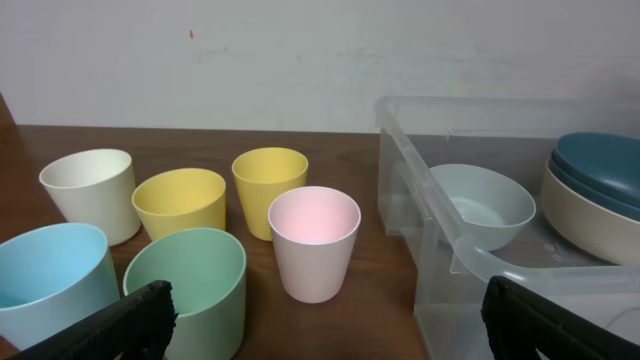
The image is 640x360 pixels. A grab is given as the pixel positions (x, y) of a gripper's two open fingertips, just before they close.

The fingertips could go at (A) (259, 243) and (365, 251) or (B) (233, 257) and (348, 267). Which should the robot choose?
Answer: A

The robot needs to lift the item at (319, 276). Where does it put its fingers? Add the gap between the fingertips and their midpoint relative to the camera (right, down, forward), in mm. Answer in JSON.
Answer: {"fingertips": [[260, 235], [366, 237]], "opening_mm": 90, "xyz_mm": [-7, 47, 277]}

